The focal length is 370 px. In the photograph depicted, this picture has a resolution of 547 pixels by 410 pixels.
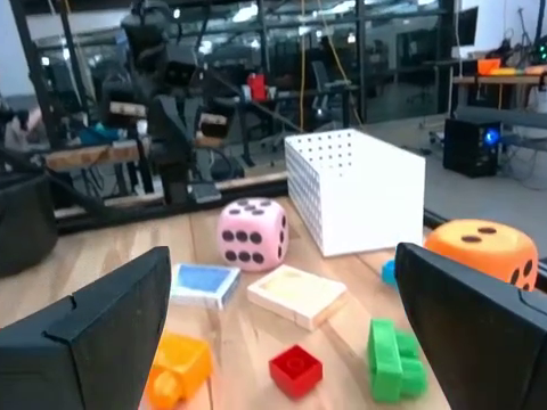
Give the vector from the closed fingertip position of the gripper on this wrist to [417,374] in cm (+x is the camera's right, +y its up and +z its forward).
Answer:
(10.3, -11.0, 17.5)

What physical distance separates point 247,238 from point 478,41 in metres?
4.17

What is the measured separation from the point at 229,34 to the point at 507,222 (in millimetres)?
3449

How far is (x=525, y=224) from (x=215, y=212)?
93.22 inches

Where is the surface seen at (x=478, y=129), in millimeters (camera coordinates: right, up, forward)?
(1671, 621, 3109)

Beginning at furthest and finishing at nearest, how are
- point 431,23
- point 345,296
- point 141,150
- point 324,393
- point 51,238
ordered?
point 431,23 > point 141,150 > point 51,238 > point 345,296 > point 324,393

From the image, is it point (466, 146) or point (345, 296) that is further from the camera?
point (466, 146)

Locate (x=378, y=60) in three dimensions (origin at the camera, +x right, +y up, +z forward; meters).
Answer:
(1.313, 1.806, 4.702)

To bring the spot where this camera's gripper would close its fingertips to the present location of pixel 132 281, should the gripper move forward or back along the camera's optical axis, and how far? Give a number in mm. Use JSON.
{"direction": "back", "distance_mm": 30}

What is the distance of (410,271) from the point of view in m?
0.10

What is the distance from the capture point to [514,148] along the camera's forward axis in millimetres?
3318

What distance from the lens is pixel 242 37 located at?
4321 mm

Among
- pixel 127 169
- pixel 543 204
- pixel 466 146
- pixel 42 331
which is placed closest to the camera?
pixel 42 331

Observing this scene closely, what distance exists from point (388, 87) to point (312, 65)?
103.3 cm

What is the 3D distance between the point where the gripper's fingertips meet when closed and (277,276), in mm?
341

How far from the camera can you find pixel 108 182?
95.68 inches

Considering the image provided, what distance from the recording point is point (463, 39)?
3.85 meters

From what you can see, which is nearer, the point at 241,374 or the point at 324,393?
the point at 324,393

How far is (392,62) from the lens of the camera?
4.74 metres

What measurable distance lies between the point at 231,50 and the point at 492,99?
9.082 ft

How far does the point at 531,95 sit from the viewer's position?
3124 mm

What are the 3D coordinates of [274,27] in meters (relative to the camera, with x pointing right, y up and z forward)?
(0.001, 2.098, 4.386)

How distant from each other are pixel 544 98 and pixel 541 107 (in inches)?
2.78

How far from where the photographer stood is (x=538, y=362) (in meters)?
0.06

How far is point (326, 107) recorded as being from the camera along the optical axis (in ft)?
14.38

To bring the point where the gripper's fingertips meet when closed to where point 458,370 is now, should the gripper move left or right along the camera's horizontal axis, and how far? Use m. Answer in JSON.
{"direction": "right", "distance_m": 0.035}
